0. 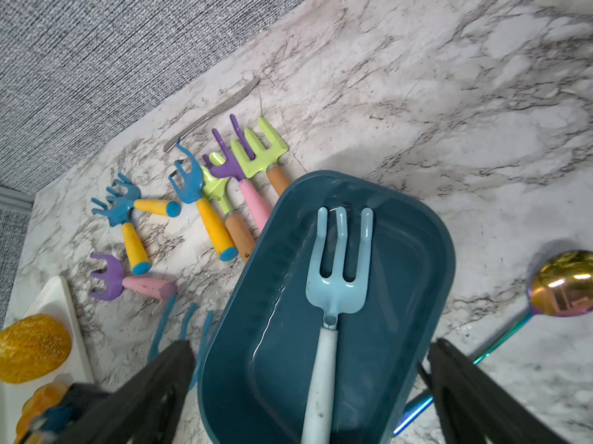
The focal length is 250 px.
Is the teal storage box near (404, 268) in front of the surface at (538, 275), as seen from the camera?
No
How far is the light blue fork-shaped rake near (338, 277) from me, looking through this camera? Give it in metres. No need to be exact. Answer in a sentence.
The depth is 0.26 m.
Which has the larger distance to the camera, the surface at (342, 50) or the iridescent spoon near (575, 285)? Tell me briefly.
the surface at (342, 50)
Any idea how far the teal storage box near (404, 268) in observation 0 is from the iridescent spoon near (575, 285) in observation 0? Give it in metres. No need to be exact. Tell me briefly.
About 0.12 m apart.
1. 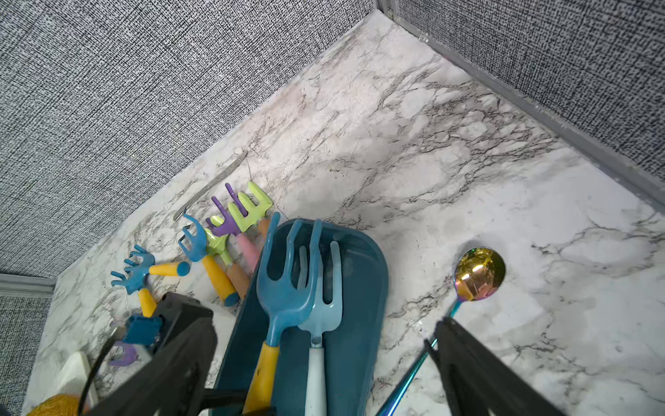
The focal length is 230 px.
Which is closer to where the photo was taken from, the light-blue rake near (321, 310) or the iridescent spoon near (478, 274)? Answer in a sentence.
It's the iridescent spoon.
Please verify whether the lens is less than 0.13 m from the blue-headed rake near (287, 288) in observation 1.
No
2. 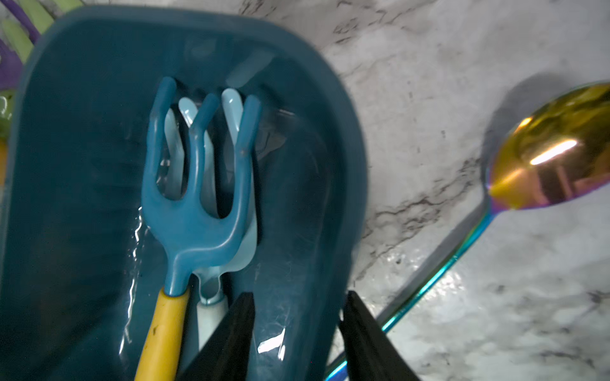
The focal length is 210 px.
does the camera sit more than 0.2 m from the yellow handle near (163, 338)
No
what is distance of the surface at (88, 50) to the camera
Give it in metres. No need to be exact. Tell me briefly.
About 0.10 m.
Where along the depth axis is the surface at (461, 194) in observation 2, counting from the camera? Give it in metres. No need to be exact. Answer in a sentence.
The surface at (461, 194) in observation 2 sits about 0.11 m away.
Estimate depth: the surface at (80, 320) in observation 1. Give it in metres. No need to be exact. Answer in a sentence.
The surface at (80, 320) in observation 1 sits about 0.55 m away.
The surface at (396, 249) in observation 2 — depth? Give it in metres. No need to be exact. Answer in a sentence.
It's about 0.12 m away.
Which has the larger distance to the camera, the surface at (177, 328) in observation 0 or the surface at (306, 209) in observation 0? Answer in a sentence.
The surface at (177, 328) in observation 0 sits farther back.
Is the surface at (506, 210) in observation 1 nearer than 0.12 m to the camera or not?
No
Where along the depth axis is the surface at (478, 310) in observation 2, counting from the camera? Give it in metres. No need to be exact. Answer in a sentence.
That's 0.11 m.
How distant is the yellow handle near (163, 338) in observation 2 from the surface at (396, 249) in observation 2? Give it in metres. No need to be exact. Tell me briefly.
About 0.14 m, straight-line.
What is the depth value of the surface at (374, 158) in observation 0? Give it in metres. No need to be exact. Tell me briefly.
0.29 m.
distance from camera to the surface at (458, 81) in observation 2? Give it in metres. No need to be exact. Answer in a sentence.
The surface at (458, 81) in observation 2 sits about 0.11 m away.
